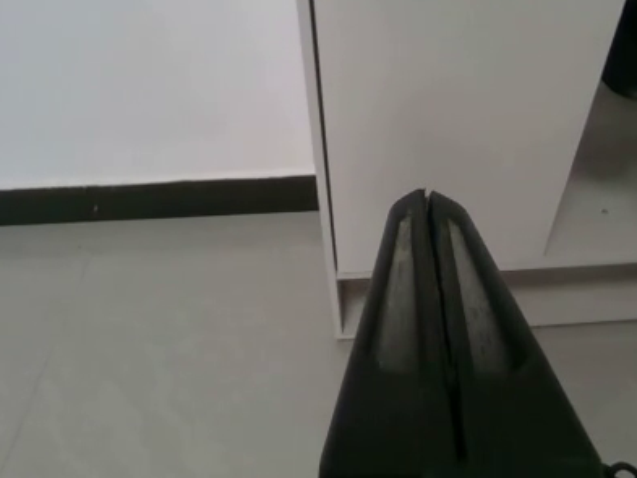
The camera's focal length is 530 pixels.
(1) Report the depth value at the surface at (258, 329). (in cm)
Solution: 70.4 cm
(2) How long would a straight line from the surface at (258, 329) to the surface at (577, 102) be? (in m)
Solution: 0.468 m
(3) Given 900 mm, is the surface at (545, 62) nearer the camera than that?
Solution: yes
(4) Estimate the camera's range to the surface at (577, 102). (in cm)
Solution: 41.9 cm
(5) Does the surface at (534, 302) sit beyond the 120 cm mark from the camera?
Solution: no
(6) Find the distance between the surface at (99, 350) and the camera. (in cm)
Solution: 71.1 cm
